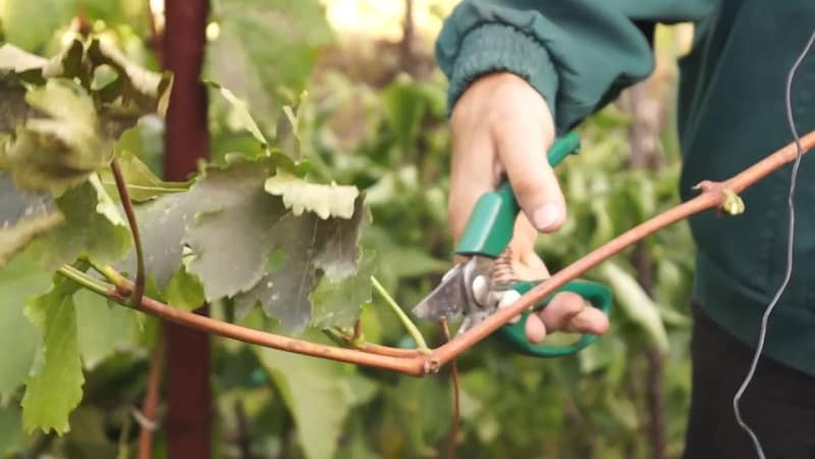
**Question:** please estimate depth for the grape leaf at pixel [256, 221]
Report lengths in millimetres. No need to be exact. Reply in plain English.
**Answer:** 760 mm or so.

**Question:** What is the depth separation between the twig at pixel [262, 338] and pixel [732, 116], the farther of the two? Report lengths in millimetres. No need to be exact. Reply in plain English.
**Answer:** Approximately 351 mm.

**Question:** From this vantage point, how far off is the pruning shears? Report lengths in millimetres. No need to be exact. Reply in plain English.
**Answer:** Maybe 958 mm.

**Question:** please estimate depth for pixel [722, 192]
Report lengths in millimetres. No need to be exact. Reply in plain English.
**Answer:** Roughly 838 mm from the viewpoint.

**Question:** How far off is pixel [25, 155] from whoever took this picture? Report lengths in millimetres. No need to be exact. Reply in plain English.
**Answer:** Somewhere near 668 mm.

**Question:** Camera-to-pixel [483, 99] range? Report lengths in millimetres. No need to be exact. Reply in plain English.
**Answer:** Somewhere near 1020 mm.

